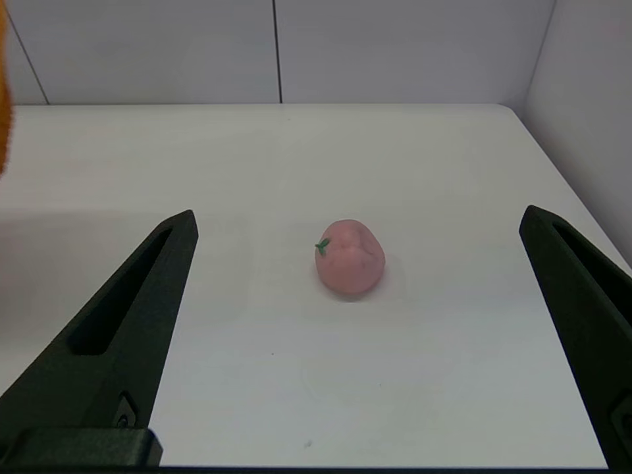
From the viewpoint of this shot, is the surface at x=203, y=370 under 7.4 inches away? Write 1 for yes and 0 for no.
0
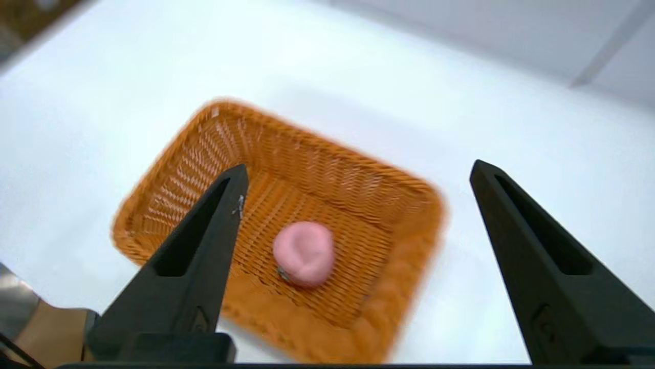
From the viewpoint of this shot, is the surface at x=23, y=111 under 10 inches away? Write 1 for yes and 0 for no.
0
